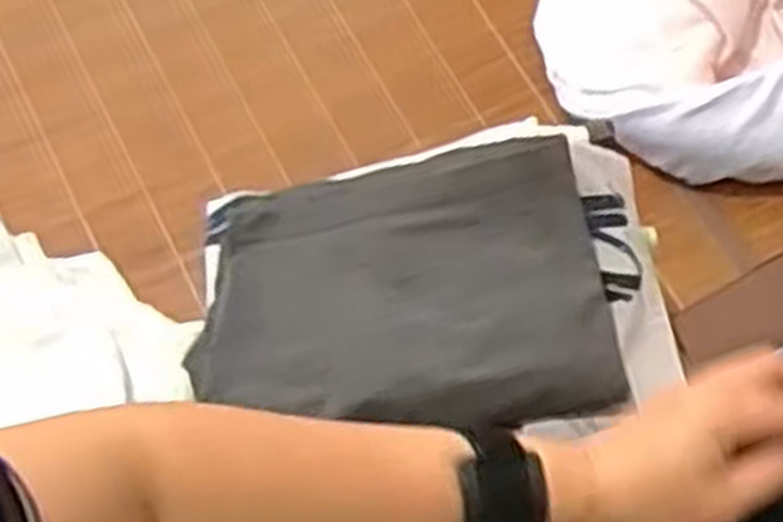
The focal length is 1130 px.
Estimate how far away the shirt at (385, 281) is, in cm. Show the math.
Edges: (187, 353), (641, 286)
Real span: about 31.3 cm
Span in pixels = sqrt((641 - 187)^2 + (353 - 286)^2) = 459 px
Depth = focal length * real span / span in pixels = 1130 * 31.3 / 459 = 77.1 cm
